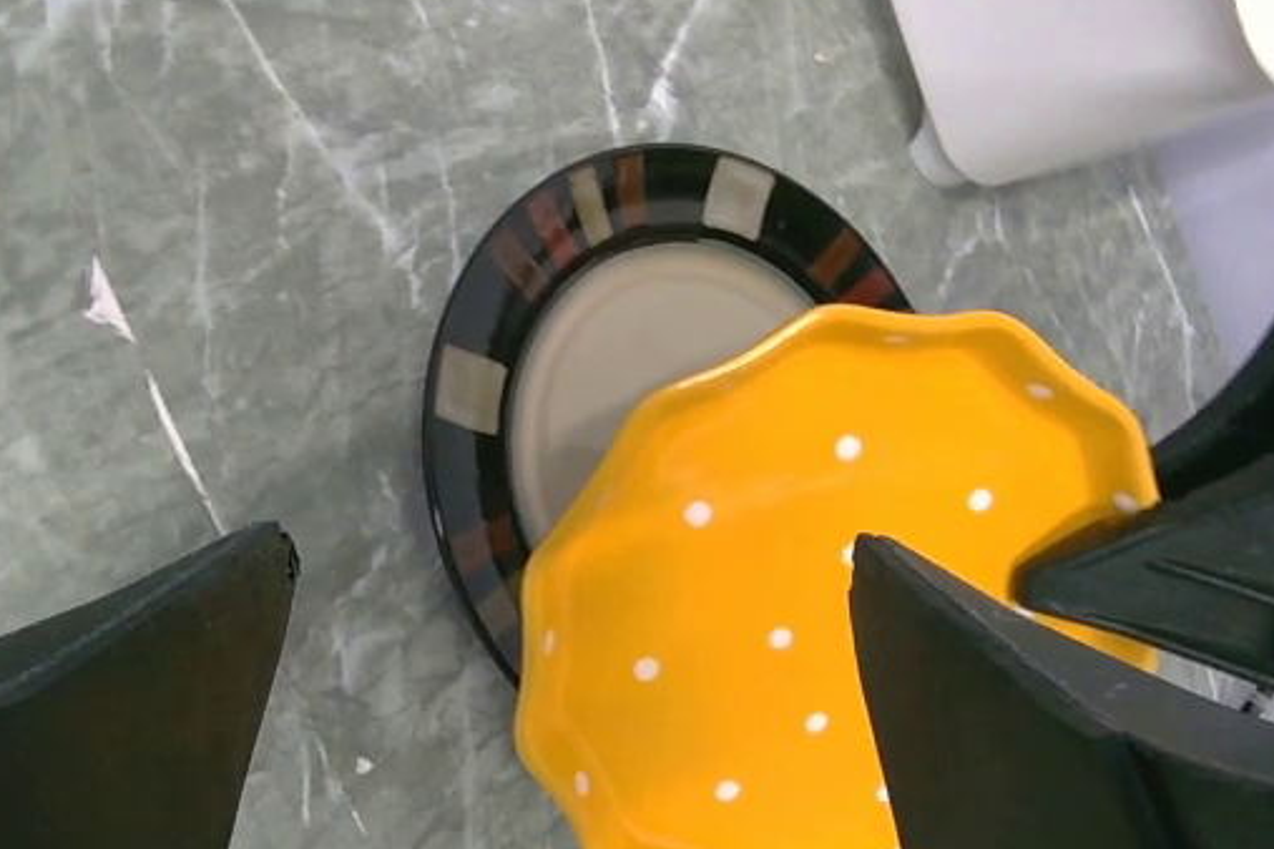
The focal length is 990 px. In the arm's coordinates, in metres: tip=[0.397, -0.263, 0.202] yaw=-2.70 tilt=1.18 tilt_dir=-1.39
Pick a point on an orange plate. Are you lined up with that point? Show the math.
Orange plate: pixel (694, 724)
Going straight down, the gripper lands at: (279, 605)
Offset right in the picture ≈ 0.103 m
Offset up in the picture ≈ -0.034 m
Picture right, in the arm's axes = (cos(yaw), sin(yaw)) = (cos(-2.70), sin(-2.70)) = (-0.904, -0.427)
Picture up, in the arm's axes = (-sin(yaw), cos(yaw)) = (0.427, -0.904)
Move = offset right · picture right + offset up · picture up = 0.103 · (-0.904, -0.427) + (-0.034) · (0.427, -0.904) = (-0.108, -0.013) m
Goal = tip + move = (0.397, -0.263) + (-0.108, -0.013) = (0.289, -0.276) m
Length of the move = √((-0.108)² + (-0.013)²) = 0.109 m
Lined up (within 0.02 m)? 0.109 ≥ 0.02, so no
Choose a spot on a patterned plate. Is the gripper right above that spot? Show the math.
Patterned plate: pixel (616, 202)
Going straight down, the gripper lands at: (279, 605)
Offset right in the picture ≈ 0.092 m
Offset up in the picture ≈ 0.139 m
Picture right, in the arm's axes = (cos(yaw), sin(yaw)) = (cos(-2.70), sin(-2.70)) = (-0.904, -0.427)
Picture up, in the arm's axes = (-sin(yaw), cos(yaw)) = (0.427, -0.904)
Move = offset right · picture right + offset up · picture up = 0.092 · (-0.904, -0.427) + 0.139 · (0.427, -0.904) = (-0.024, -0.165) m
Goal = tip + move = (0.397, -0.263) + (-0.024, -0.165) = (0.373, -0.428) m
Length of the move = √((-0.024)² + (-0.165)²) = 0.167 m
Lined up (within 0.02 m)? 0.167 ≥ 0.02, so no
